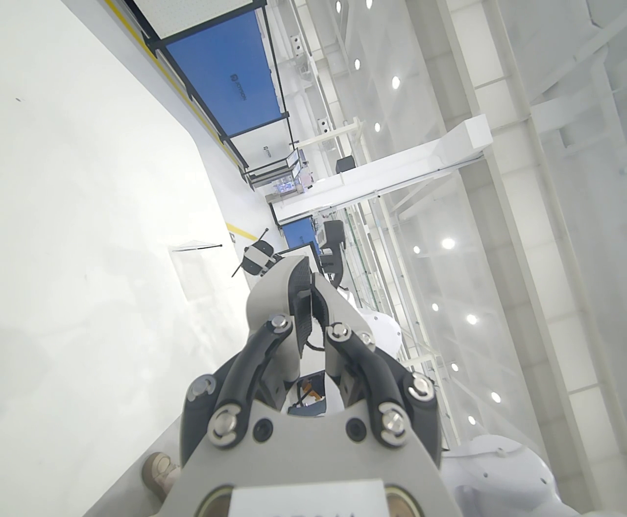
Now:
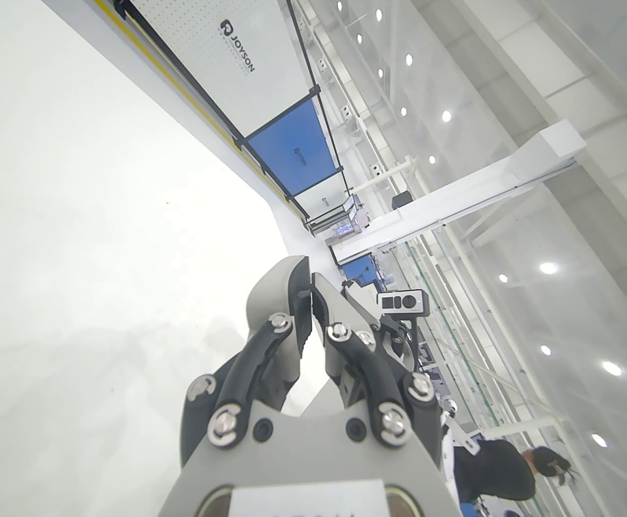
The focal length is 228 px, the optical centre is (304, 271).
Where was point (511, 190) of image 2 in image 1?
[435, 172]
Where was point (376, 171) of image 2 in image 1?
[324, 127]
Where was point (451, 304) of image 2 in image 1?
[376, 269]
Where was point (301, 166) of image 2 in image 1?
[239, 100]
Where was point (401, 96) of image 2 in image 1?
[357, 44]
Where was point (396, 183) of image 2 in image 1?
[342, 145]
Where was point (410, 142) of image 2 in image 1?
[359, 103]
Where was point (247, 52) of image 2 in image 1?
out of view
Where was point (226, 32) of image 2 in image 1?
out of view
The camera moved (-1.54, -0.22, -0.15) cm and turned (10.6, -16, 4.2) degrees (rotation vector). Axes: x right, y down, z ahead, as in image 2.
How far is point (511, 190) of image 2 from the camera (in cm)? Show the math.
Same point in image 1: (435, 172)
Lens distortion: too large to triangulate
Depth by eye ≈ 220.7 cm
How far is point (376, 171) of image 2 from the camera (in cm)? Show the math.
Same point in image 1: (324, 127)
Lens distortion: small
Without the rotation = (324, 127) rotated by (-10.6, 16, -4.2) degrees = (377, 171)
Shift in x = 377 - 376 = 1 px, too small to triangulate
Depth by eye ≈ 431.1 cm
